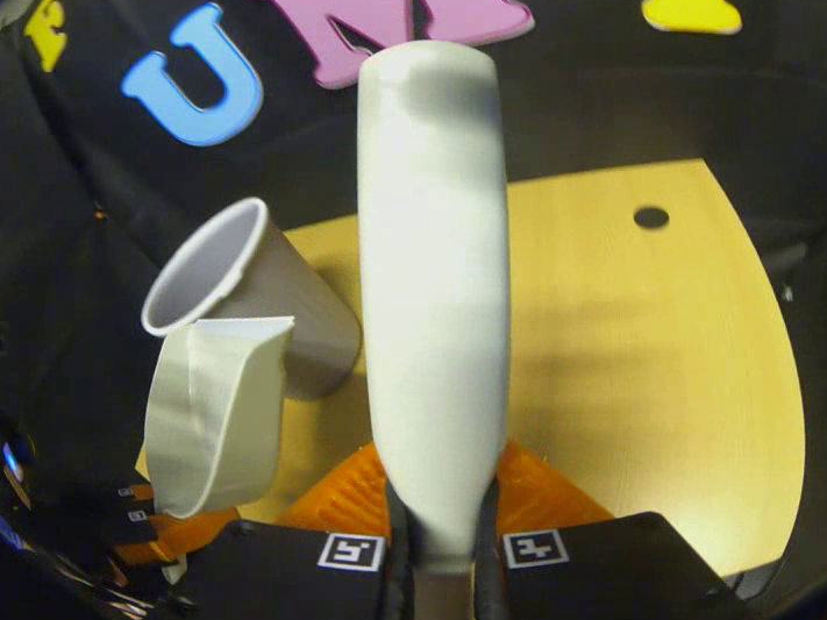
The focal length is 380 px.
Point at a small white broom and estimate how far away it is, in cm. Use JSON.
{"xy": [434, 298], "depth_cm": 8.3}
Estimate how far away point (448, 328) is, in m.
0.084
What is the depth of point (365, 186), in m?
0.086
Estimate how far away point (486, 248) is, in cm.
8.4
